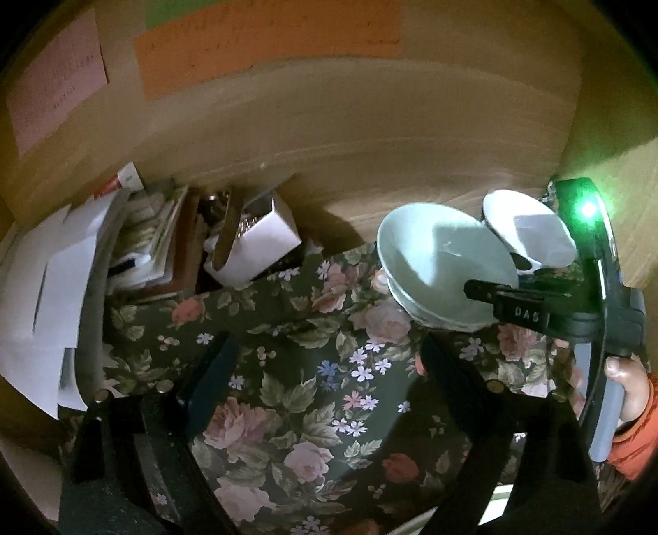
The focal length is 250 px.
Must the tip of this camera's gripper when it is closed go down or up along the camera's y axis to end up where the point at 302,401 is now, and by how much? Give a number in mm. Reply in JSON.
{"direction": "down", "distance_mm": 73}

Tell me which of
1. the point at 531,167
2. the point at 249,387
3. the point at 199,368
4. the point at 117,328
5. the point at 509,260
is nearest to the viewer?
the point at 199,368

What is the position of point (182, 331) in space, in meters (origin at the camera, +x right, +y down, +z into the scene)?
(-0.092, 0.042, 0.136)

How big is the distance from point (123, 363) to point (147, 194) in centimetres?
13.7

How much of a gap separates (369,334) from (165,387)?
6.84 inches

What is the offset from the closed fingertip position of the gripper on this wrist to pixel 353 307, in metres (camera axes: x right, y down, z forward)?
(0.024, 0.005, 0.106)

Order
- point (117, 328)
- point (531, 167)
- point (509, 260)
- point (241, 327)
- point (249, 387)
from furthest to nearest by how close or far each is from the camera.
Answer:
point (531, 167) > point (509, 260) > point (249, 387) > point (241, 327) > point (117, 328)

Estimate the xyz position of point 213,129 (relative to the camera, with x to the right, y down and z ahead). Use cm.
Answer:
(-9.3, -10.9, 16.7)

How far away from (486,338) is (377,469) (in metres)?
0.15

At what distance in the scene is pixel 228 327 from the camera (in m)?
0.16

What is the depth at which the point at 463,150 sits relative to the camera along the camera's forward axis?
23.1cm

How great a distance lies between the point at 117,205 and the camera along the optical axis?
0.404ft

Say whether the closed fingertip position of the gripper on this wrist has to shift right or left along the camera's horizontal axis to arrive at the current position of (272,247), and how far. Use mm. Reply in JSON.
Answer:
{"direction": "left", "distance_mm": 40}

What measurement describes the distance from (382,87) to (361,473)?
305mm

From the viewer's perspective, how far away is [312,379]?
0.19m

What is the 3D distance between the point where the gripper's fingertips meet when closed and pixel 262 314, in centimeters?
6.0

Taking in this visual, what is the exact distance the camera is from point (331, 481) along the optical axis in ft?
0.44

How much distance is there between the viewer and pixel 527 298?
12.7cm

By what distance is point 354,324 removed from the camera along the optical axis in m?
0.22

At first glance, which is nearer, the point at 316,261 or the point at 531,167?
the point at 316,261

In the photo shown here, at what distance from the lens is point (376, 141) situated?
0.21 m

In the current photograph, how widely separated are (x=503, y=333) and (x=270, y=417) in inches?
8.87

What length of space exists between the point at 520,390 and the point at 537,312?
0.10 meters

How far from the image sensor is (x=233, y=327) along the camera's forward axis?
0.521ft

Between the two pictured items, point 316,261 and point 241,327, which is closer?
point 241,327

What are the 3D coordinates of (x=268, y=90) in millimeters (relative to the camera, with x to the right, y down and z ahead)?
(-46, -134, 156)

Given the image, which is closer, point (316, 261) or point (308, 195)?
point (316, 261)
